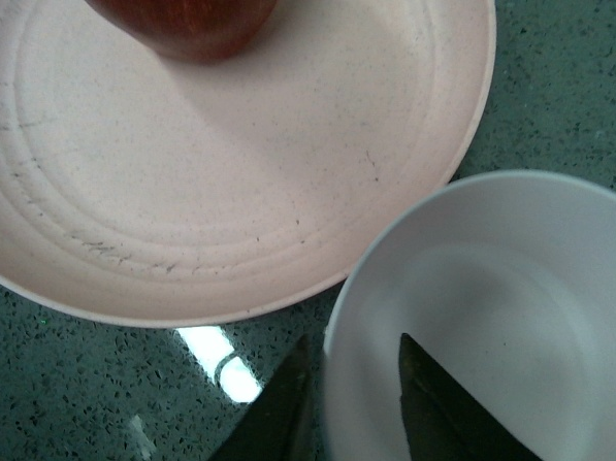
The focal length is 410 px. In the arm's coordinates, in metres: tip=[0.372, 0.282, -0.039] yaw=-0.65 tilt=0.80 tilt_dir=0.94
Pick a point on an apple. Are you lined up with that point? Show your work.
Apple: pixel (189, 30)
Going straight down, the gripper lands at: (342, 346)
Offset right in the image ≈ -0.051 m
Offset up in the image ≈ 0.104 m
Image right, in the arm's axes = (cos(yaw), sin(yaw)) = (cos(-0.65), sin(-0.65)) = (0.796, -0.605)
Image up, in the arm's axes = (-sin(yaw), cos(yaw)) = (0.605, 0.796)
Move = offset right × image right + offset up × image up = -0.051 × (0.796, -0.605) + 0.104 × (0.605, 0.796) = (0.022, 0.114) m
Goal = tip + move = (0.372, 0.282) + (0.022, 0.114) = (0.394, 0.396) m
Distance to move = √(0.022² + 0.114²) = 0.116 m
Lined up (within 0.02 m)? 0.116 ≥ 0.02, so no
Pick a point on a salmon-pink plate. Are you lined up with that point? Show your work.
Salmon-pink plate: pixel (161, 193)
Going straight down, the gripper lands at: (342, 346)
Offset right in the image ≈ -0.069 m
Offset up in the image ≈ 0.061 m
Image right, in the arm's axes = (cos(yaw), sin(yaw)) = (cos(-0.65), sin(-0.65)) = (0.796, -0.605)
Image up, in the arm's axes = (-sin(yaw), cos(yaw)) = (0.605, 0.796)
Move = offset right × image right + offset up × image up = -0.069 × (0.796, -0.605) + 0.061 × (0.605, 0.796) = (-0.018, 0.090) m
Goal = tip + move = (0.372, 0.282) + (-0.018, 0.090) = (0.354, 0.372) m
Distance to move = √((-0.018)² + 0.090²) = 0.092 m
Lined up (within 0.02 m)? 0.092 ≥ 0.02, so no
